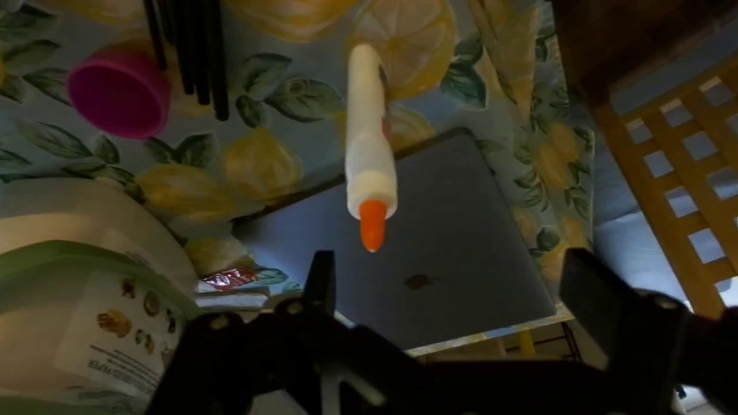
Input: I want to know how far the bottle located at (365, 132) is from the camera.
Output: 23.3 centimetres
Input: how far between the bottle located at (365, 132) and point (29, 326)
Output: 24.8 centimetres
Input: Which is closest to the camera between point (29, 326) and point (15, 109)?
Output: point (29, 326)
